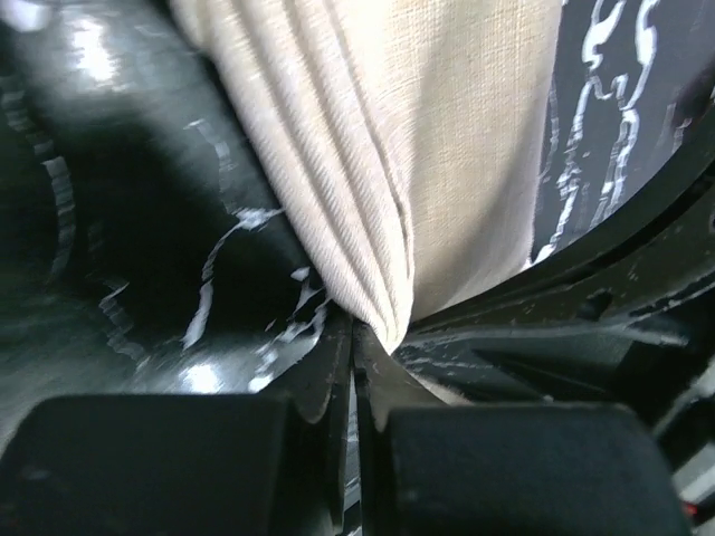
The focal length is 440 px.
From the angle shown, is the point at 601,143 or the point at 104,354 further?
the point at 601,143

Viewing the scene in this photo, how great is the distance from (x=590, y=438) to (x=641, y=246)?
0.289ft

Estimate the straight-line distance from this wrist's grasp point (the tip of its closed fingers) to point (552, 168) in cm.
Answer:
12.0

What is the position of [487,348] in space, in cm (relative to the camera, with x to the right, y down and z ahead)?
(4.0, 2.4, 13.6)

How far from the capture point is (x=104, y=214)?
91 millimetres

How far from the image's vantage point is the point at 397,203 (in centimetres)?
13.1

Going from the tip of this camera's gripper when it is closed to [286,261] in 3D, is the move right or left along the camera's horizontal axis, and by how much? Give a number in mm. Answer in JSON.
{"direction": "left", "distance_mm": 19}

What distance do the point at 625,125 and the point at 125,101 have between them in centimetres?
23.1

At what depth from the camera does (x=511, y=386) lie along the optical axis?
0.142 m

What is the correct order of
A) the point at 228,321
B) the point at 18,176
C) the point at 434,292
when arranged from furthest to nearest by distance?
the point at 434,292
the point at 228,321
the point at 18,176

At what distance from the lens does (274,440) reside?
38 mm

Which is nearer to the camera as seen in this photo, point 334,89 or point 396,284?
point 334,89

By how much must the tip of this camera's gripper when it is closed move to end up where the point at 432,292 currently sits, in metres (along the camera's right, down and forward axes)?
(0.029, -0.012, 0.010)

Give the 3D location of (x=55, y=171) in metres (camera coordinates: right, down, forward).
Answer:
(-0.058, -0.019, 0.082)

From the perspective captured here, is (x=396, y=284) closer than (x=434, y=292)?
Yes

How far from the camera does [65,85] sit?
78mm

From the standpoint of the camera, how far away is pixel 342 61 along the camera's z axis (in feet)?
0.334

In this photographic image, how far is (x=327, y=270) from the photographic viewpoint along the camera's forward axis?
12.6 centimetres

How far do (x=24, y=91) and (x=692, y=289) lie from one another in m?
0.127

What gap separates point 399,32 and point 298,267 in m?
0.069

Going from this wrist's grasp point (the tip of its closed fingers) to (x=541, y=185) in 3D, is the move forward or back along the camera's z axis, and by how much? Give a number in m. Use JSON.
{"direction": "forward", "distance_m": 0.047}

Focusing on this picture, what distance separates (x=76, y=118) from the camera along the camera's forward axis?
0.266 feet

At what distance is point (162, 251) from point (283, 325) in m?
0.046

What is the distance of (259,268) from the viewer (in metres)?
0.121

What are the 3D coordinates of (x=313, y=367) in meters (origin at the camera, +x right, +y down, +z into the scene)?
(-0.010, 0.021, 0.097)

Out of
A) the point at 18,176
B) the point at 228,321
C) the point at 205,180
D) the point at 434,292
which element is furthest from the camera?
the point at 434,292

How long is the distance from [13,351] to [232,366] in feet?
0.177
